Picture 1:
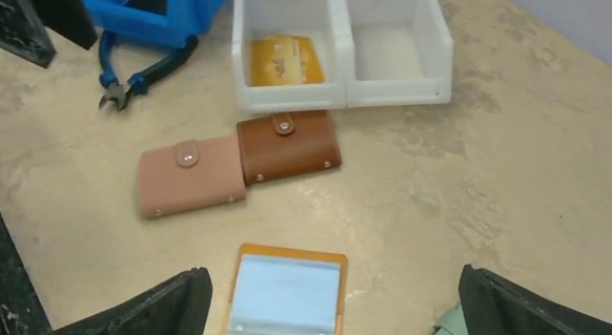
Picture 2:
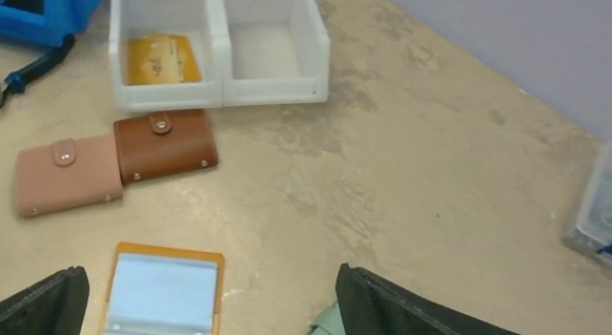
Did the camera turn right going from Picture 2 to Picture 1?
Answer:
no
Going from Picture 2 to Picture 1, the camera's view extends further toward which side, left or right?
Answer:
left
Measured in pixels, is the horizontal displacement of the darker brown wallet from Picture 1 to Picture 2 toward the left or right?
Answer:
left
